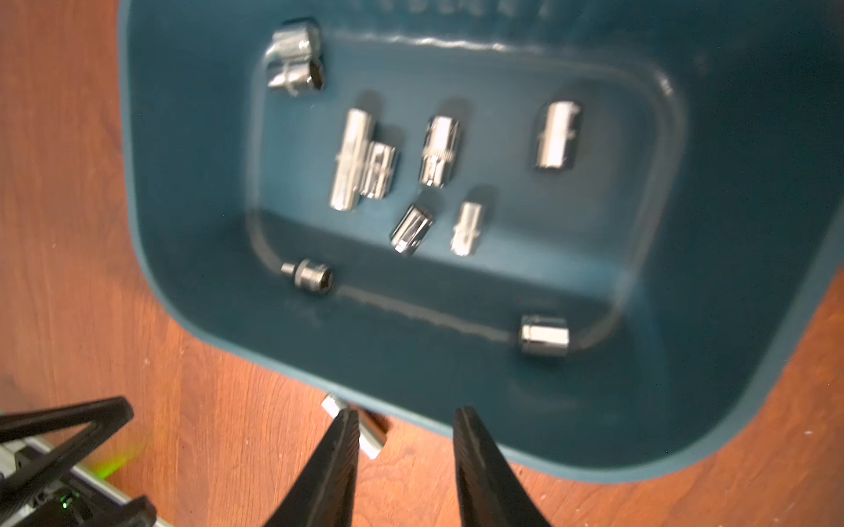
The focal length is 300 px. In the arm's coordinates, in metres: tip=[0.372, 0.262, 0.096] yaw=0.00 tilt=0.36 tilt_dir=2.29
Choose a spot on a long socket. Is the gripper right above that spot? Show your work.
Long socket: at (372, 433)
Spot straight below the gripper: (441, 344)
Offset right in the picture ≈ -0.045 m
Offset up in the picture ≈ -0.071 m
Picture right, in the arm's axes = (cos(yaw), sin(yaw)) = (cos(0.00), sin(0.00)) = (1.000, 0.000)
Picture up, in the arm's axes = (-sin(yaw), cos(yaw)) = (0.000, 1.000)
Move = offset right * picture right + offset up * picture up = -0.045 * (1.000, 0.000) + (-0.071) * (0.000, 1.000) = (-0.045, -0.071) m
New position = tip + move = (0.372, 0.262) + (-0.045, -0.071) = (0.327, 0.191) m
Length of the move = sqrt((-0.045)^2 + (-0.071)^2) = 0.084 m
Lined up (within 0.02 m)? 0.084 >= 0.02, so no
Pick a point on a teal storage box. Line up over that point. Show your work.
Teal storage box: at (192, 182)
Spot straight below the gripper: (441, 344)
Offset right in the picture ≈ -0.131 m
Offset up in the picture ≈ 0.074 m
Picture right, in the arm's axes = (cos(yaw), sin(yaw)) = (cos(0.00), sin(0.00)) = (1.000, 0.000)
Picture up, in the arm's axes = (-sin(yaw), cos(yaw)) = (0.000, 1.000)
Move = offset right * picture right + offset up * picture up = -0.131 * (1.000, 0.000) + 0.074 * (0.000, 1.000) = (-0.131, 0.074) m
New position = tip + move = (0.372, 0.262) + (-0.131, 0.074) = (0.241, 0.336) m
Length of the move = sqrt((-0.131)^2 + 0.074^2) = 0.150 m
Lined up already (within 0.02 m)? 0.150 >= 0.02, so no
